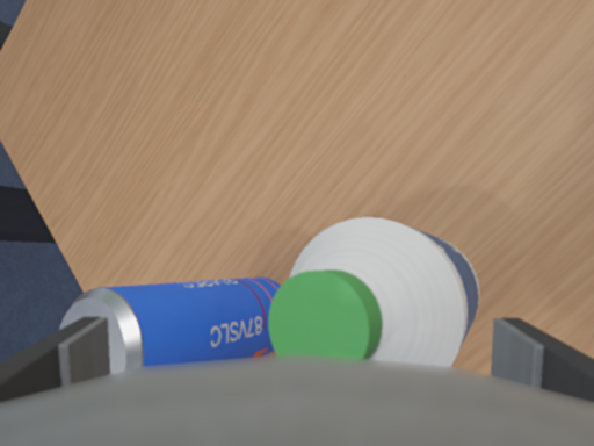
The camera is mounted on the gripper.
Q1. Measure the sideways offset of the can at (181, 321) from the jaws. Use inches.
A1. Left: 2.1 inches

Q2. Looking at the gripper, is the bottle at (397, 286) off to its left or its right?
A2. Right

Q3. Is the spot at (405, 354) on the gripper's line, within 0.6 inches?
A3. No

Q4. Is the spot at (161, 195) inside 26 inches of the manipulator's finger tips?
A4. Yes

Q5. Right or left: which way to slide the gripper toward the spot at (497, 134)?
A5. Right

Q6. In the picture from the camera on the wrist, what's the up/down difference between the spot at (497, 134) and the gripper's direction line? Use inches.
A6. Up: 3.0 inches

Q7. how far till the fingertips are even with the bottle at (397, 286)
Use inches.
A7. 0.5 inches

